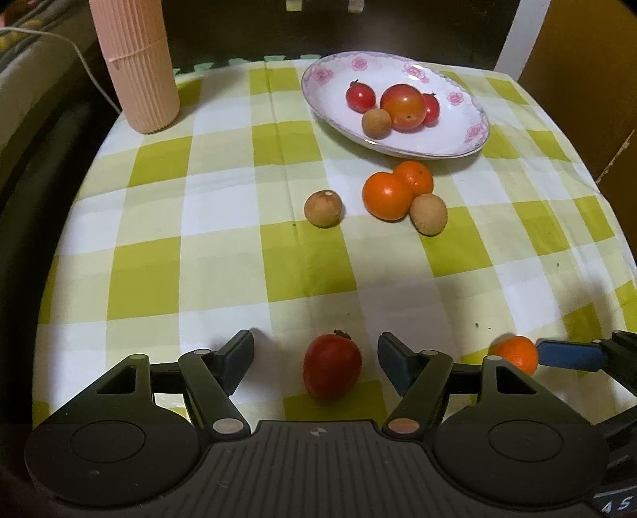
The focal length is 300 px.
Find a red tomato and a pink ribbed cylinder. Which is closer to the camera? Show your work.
Red tomato: at (332, 366), depth ≈ 13.6 cm
Pink ribbed cylinder: at (135, 67), depth ≈ 16.4 cm
Compare the depths: 13.6 < 16.4
Closer: red tomato
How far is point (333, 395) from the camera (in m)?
0.14
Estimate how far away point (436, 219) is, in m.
0.19
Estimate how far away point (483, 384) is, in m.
0.07
